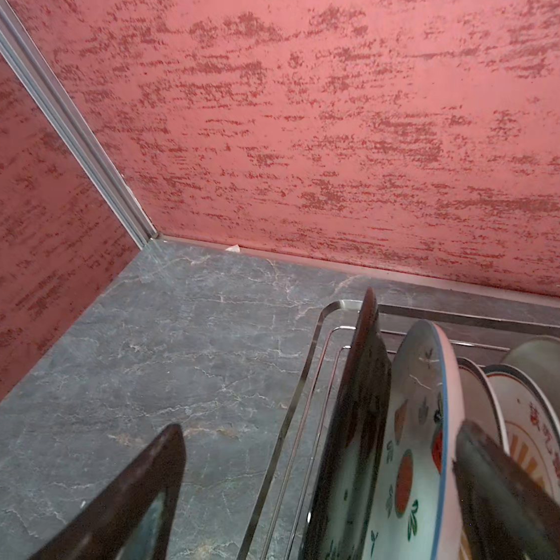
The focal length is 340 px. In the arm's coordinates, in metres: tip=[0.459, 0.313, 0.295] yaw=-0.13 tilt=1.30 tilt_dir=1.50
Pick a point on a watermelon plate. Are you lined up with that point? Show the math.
Watermelon plate: pixel (411, 455)
Going straight down, the gripper lands at: (349, 518)
Gap right in the picture: about 0.036 m
Gap up in the picture: about 0.046 m
Picture right, in the arm's axes = (cos(yaw), sin(yaw)) = (cos(-0.13), sin(-0.13)) = (0.992, -0.130)
Picture up, in the arm's axes = (-sin(yaw), cos(yaw)) = (0.130, 0.992)
Move = gap right * picture right + gap up * picture up = 0.036 * (0.992, -0.130) + 0.046 * (0.130, 0.992) = (0.042, 0.041) m
Target = tip + move = (0.459, 0.313) + (0.042, 0.041) = (0.501, 0.354) m
Distance to move = sqrt(0.042^2 + 0.041^2) = 0.059 m
Lined up (within 0.02 m)? 0.059 >= 0.02, so no
